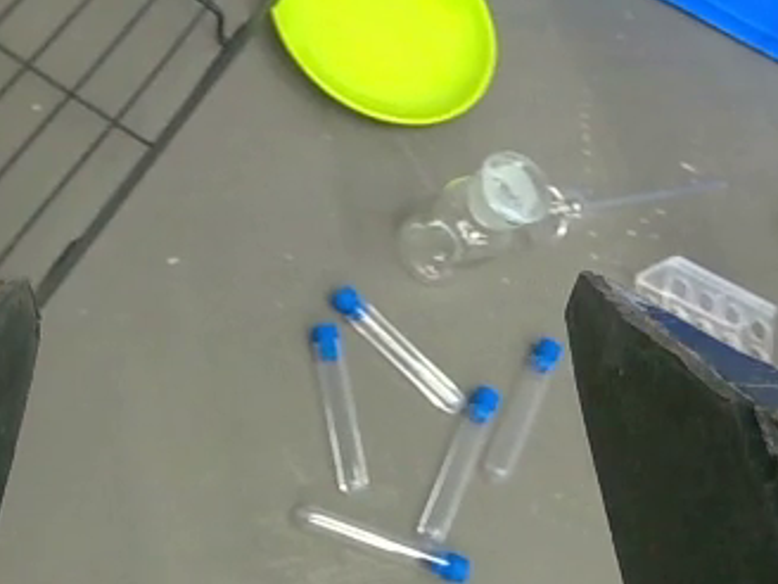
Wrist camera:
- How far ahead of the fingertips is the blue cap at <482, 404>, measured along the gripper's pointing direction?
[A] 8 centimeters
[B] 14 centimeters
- B
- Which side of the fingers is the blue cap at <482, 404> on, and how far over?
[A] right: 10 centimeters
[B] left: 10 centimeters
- A
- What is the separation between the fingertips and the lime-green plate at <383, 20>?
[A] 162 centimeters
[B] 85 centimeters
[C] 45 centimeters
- C
